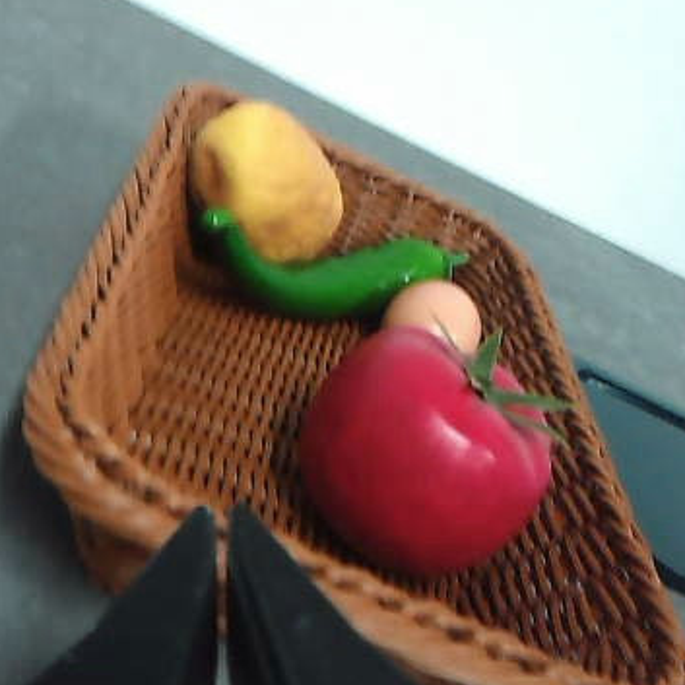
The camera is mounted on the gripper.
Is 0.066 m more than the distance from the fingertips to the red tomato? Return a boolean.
False
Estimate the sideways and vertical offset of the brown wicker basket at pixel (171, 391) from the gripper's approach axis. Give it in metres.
Left by 0.020 m, then down by 0.066 m
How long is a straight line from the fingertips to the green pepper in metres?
0.280 m
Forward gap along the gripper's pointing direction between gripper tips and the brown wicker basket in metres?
0.188 m
